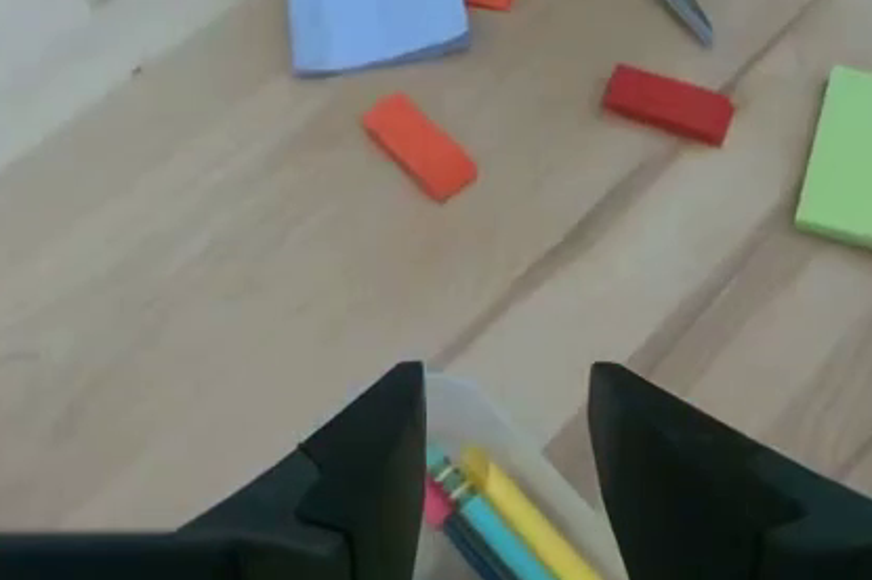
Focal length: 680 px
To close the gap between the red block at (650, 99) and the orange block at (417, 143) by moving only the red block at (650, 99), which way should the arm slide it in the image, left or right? left
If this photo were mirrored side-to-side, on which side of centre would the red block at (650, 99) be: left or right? left
